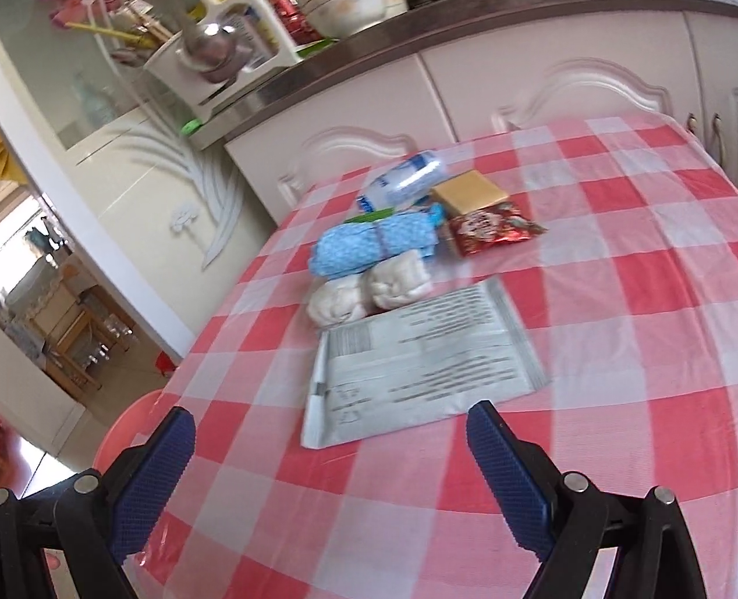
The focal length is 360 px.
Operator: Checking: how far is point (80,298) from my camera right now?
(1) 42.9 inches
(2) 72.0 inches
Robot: (2) 72.0 inches
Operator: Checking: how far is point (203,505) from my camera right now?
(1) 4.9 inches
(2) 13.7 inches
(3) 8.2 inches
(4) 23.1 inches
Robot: (3) 8.2 inches
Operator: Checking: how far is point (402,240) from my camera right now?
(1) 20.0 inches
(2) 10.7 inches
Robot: (2) 10.7 inches
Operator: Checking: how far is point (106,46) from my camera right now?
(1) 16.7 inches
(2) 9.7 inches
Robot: (1) 16.7 inches
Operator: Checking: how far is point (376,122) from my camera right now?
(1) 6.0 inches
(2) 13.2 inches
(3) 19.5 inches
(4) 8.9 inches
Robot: (3) 19.5 inches
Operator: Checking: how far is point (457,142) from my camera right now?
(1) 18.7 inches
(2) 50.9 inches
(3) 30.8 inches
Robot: (1) 18.7 inches
